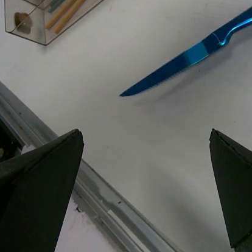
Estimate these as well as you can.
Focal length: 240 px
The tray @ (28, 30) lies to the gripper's left.
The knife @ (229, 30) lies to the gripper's right.
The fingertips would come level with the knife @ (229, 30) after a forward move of 0.11 m.
